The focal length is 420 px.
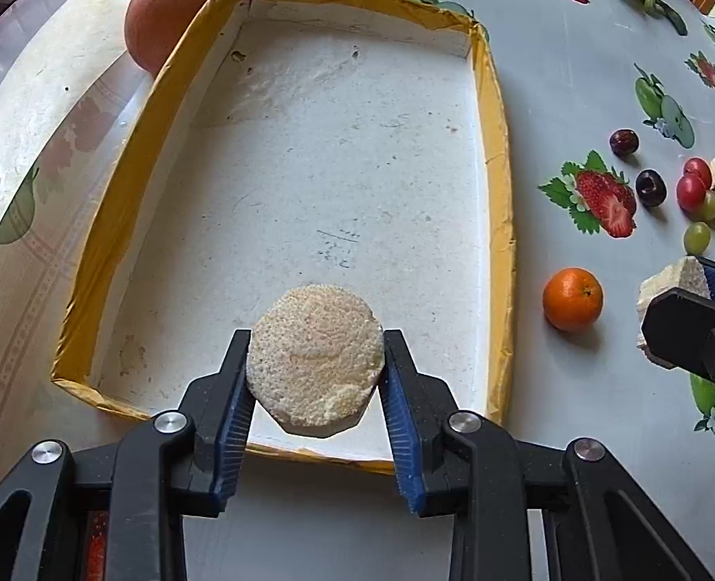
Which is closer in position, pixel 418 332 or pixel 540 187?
pixel 418 332

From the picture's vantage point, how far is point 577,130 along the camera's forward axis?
286 mm

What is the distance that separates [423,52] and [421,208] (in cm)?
14.2

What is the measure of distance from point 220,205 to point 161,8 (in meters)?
0.136

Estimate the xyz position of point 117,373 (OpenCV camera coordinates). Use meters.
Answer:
(-0.114, 0.044, 0.179)

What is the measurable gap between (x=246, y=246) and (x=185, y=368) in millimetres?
70

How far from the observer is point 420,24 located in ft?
0.884

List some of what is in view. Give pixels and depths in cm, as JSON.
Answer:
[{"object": "yellow-rimmed white tray", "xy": [496, 168], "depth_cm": 22.0}, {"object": "red apple", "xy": [159, 20], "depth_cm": 20.2}, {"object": "mandarin", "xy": [573, 300], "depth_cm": 20.4}]

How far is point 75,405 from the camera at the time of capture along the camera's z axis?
165 millimetres

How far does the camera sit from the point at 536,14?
30.6 centimetres

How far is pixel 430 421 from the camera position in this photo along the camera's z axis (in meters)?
0.087

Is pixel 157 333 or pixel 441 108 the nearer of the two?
pixel 157 333

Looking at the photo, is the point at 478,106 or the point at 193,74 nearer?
the point at 193,74

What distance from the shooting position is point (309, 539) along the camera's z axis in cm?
16.9

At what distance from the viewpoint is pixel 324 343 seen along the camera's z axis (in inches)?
4.14

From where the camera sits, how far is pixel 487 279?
0.221 meters

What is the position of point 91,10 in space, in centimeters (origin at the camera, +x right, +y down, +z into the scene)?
(-28.3, -29.3, 31.2)

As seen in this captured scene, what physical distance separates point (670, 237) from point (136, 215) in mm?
367
